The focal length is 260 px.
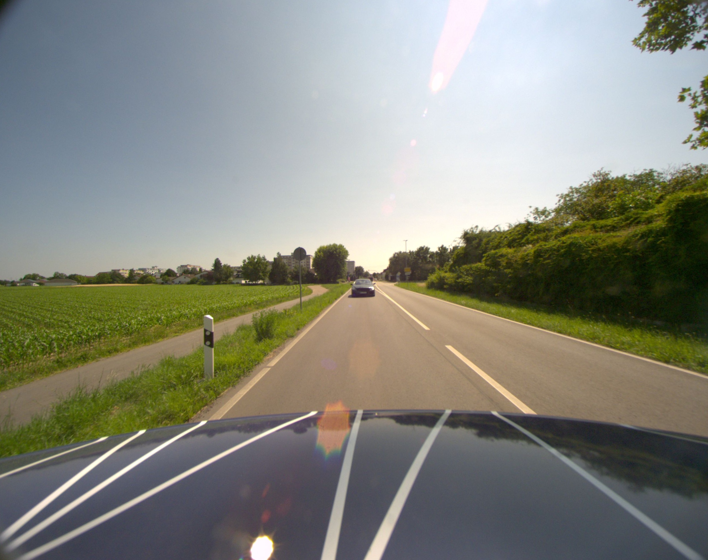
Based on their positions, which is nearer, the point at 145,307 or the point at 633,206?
the point at 633,206

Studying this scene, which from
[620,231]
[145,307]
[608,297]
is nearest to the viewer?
[608,297]

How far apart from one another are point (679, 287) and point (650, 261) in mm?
874

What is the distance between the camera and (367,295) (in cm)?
2339

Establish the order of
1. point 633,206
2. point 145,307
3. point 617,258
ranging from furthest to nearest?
1. point 145,307
2. point 633,206
3. point 617,258

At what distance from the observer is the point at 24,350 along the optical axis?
8368mm

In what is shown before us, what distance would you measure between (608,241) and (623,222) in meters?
1.75

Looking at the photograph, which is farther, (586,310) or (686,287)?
(586,310)

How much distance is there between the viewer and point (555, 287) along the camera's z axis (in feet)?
33.5

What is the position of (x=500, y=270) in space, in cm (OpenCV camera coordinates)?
(827, -52, 1441)

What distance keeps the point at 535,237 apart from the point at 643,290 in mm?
7658

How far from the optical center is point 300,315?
1092cm

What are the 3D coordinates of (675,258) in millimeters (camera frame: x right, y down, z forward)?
(8087, -524, 6309)

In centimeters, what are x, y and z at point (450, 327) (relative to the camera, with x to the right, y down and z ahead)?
(314, 154, 835)

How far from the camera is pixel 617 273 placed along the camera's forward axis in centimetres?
769

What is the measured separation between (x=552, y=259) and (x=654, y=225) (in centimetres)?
286

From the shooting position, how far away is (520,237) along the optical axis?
15.1 meters

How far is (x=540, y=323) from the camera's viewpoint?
8.44 m

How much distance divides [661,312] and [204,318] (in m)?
18.2

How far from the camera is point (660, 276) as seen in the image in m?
6.56

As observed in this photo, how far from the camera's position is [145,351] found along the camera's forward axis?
8858 millimetres

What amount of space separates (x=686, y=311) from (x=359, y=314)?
9636mm

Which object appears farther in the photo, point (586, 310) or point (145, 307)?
point (145, 307)
